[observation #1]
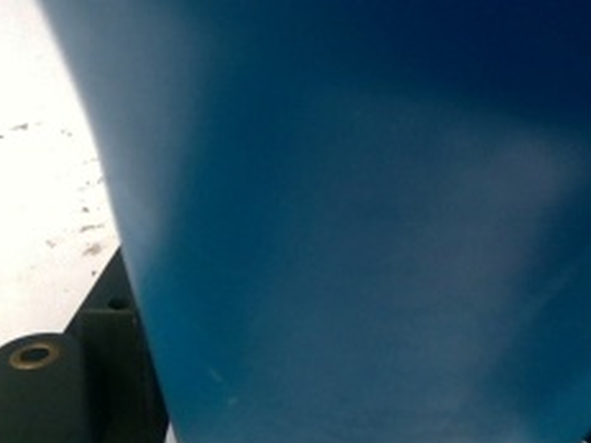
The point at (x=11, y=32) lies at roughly 10.7 inches from the camera.
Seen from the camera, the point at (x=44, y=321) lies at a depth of 6.8 inches.
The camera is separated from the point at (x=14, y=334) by 6.6 inches.
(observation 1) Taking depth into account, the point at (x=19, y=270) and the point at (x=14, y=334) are 1.0 inches apart.
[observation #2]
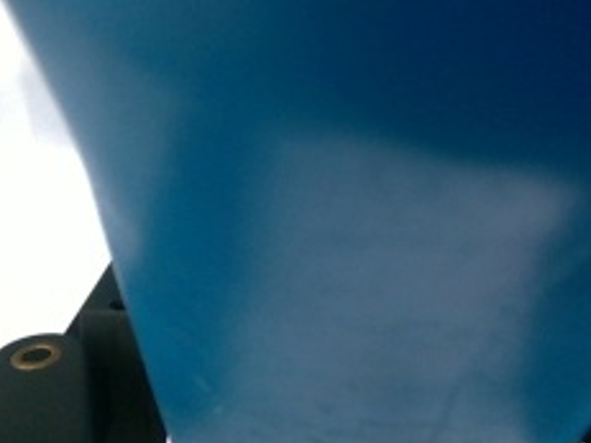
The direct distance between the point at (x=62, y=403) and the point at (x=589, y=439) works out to 2.7 inches.
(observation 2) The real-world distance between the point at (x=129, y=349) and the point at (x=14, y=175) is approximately 12.3 inches.
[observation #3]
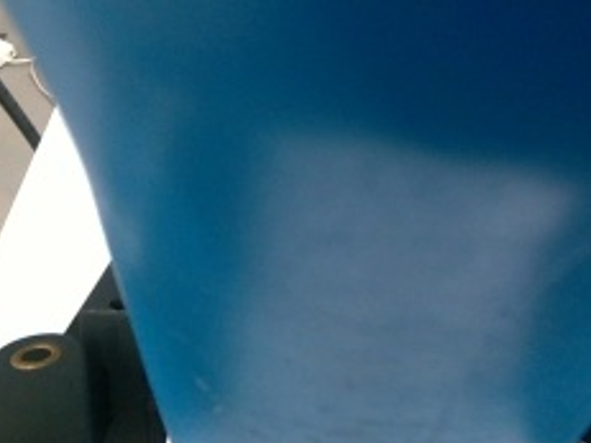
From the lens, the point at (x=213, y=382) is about 2.5 inches away.
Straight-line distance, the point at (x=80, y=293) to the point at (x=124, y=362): 9.4 inches.
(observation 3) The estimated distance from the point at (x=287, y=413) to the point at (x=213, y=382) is 0.4 inches.
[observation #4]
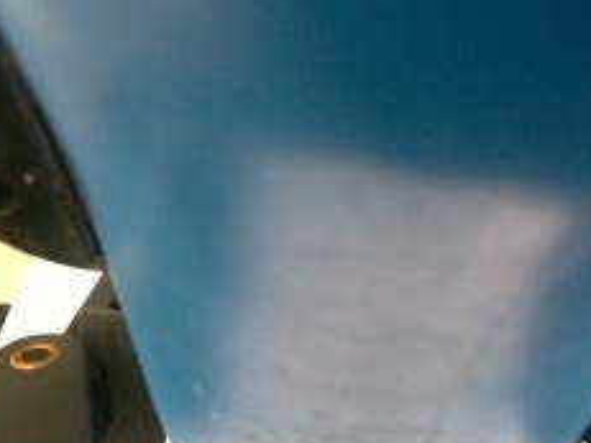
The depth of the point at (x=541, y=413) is 2.6 inches.
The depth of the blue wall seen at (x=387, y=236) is 1.9 inches.
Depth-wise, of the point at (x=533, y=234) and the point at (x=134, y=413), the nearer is the point at (x=533, y=234).
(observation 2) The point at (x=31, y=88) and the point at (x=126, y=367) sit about 14.5 inches from each other.
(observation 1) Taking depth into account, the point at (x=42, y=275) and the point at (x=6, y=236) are 0.9 inches apart.
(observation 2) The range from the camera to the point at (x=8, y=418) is 2.3 inches.
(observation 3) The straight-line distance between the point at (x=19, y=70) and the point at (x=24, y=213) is 55.7 inches.
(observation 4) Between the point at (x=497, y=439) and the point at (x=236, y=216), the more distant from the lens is the point at (x=497, y=439).
